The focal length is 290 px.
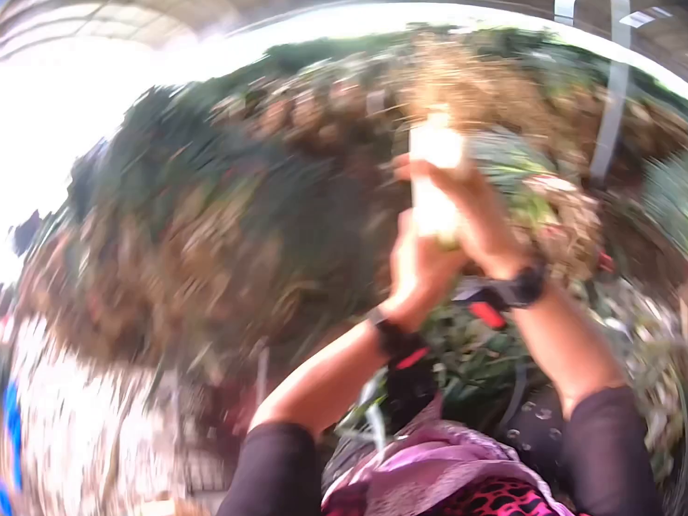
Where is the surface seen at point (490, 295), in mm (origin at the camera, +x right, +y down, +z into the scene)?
(144, 35, 254)

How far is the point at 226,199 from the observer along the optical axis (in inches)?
40.51

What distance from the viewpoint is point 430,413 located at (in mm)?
463

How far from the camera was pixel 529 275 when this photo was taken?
229 mm

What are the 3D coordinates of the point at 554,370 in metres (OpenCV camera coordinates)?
(0.235, 0.122, 0.236)

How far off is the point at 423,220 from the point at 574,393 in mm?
277

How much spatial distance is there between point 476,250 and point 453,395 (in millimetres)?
594

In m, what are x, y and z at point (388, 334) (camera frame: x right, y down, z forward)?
(0.051, 0.088, 0.317)

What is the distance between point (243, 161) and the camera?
1.207 metres

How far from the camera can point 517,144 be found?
39.54 inches

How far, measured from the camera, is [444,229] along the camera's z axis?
316 millimetres

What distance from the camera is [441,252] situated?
0.316 meters

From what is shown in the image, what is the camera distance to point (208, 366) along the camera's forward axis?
96.9 centimetres

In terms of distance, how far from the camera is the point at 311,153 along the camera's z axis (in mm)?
1539
